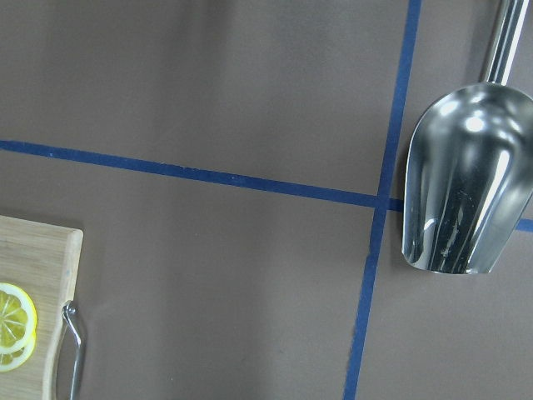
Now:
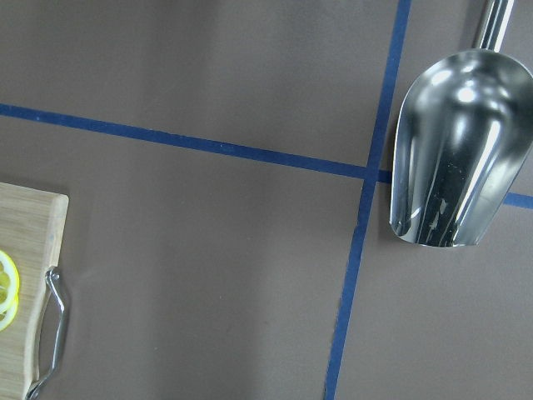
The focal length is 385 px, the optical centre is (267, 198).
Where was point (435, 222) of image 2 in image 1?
[447, 249]
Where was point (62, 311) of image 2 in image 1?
[78, 344]
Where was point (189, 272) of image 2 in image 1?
[203, 303]
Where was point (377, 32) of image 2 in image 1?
[384, 62]
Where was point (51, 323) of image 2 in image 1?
[68, 357]
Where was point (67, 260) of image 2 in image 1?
[82, 294]
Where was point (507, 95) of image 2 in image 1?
[516, 125]
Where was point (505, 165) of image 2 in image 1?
[515, 193]
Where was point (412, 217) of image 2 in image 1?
[424, 244]
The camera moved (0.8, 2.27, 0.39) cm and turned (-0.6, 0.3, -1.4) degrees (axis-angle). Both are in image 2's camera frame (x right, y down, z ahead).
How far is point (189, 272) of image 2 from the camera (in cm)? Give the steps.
Match in image 1: (203, 303)
Lens distortion: small
With the camera's turn undone = (203, 303) rotated by (0.6, -0.3, 1.4) degrees = (199, 297)
Disparity in y = 297 - 272 = 25 px
Pixels from centre = 297 - 198 = 99 px
Depth = (focal length × move down - pixels from centre × move ahead) / disparity = (385 × 2.27 - 99 × 0.39) / 25 = (873.95 - 38.61) / 25 = 835.34 / 25 = 33.4 cm
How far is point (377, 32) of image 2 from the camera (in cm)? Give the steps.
Match in image 1: (384, 62)
Lens distortion: small
With the camera's turn undone = (384, 62) rotated by (0.6, -0.3, 1.4) degrees = (386, 61)
Disparity in y = 61 - 32 = 29 px
Pixels from centre = 61 - 198 = -137 px
Depth = (focal length × move down - pixels from centre × move ahead) / disparity = (385 × 2.27 - (-137) × 0.39) / 29 = (873.95 - (-53.43)) / 29 = 927.38 / 29 = 32.0 cm
